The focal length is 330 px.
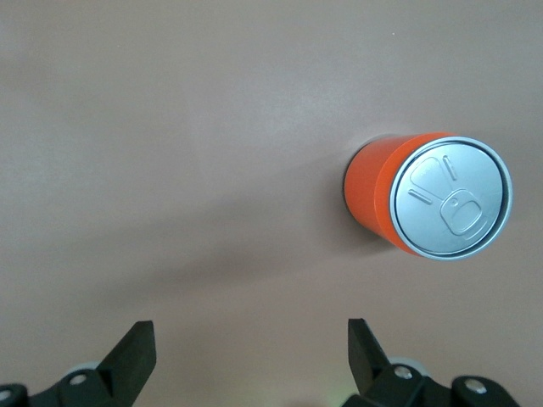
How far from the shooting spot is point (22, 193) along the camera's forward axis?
600 mm

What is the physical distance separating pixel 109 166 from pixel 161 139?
0.357 feet

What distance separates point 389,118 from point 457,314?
42.9cm

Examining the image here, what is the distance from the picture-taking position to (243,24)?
0.57 meters

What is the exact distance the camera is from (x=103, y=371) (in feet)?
0.39

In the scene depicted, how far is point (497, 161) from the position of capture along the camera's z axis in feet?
1.41

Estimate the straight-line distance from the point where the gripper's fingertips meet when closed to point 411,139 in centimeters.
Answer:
38.4

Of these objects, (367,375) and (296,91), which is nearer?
(367,375)

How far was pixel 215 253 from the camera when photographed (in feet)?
2.09

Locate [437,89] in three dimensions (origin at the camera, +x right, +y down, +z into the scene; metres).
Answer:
(0.303, -0.214, 0.604)

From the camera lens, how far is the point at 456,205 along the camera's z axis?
1.425 ft

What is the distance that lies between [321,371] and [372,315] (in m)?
0.16

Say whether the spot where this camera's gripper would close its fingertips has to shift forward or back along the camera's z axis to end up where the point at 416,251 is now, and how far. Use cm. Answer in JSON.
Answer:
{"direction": "forward", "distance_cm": 27.7}

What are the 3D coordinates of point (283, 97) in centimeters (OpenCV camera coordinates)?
(1.8, -19.4, 59.6)

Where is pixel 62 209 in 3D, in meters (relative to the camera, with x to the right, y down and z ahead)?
(-0.395, 0.010, 0.608)

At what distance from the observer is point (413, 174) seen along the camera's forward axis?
425 millimetres

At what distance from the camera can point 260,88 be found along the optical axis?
59.1 cm

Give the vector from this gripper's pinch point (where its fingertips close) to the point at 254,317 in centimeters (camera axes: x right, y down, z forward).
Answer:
(-2.9, 16.8, 49.7)

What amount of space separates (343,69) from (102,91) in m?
0.43

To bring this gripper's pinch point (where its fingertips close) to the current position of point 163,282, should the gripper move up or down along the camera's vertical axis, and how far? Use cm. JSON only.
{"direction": "down", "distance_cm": 9.3}

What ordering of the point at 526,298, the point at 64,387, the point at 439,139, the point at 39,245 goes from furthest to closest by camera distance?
the point at 526,298
the point at 39,245
the point at 439,139
the point at 64,387

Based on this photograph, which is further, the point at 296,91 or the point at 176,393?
the point at 176,393

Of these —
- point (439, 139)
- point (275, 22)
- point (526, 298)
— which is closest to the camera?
point (439, 139)

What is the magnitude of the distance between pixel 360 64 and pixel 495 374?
0.71 meters

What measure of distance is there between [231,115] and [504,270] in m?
0.63

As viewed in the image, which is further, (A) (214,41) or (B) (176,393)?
(B) (176,393)

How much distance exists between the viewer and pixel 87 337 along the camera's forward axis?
0.65 meters
